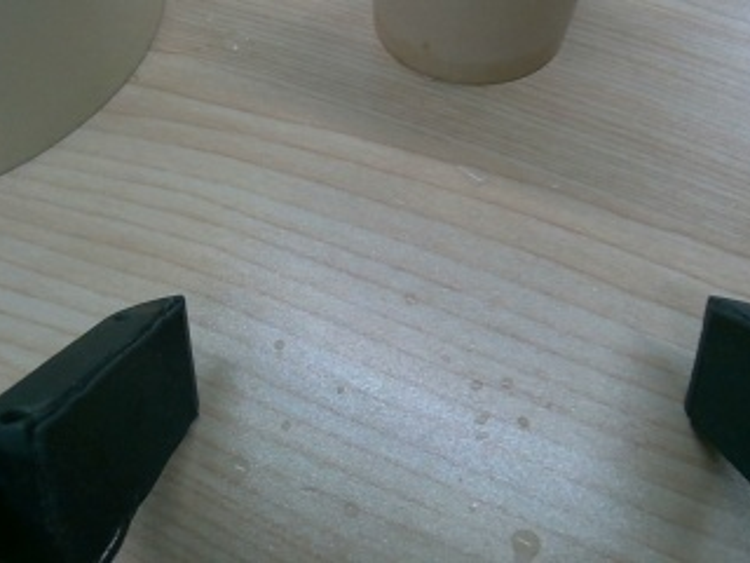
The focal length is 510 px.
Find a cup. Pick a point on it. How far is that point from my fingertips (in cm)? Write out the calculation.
Where the fingertips would meet: pixel (435, 311), depth ≈ 11.2 cm
Cup: pixel (474, 41), depth ≈ 12.3 cm
Ahead = object depth - fingertip depth = 12.3 - 11.2 = 1.1 cm
Right of the fingertips ≈ 1.1 cm
Down from the fingertips ≈ -6.5 cm
Total distance = √(ahead² + right² + down²) = √(1.1² + 1.1² + (-6.5)²) = 6.7 cm
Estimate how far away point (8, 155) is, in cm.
12.1
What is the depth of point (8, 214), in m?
0.118
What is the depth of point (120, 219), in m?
0.117
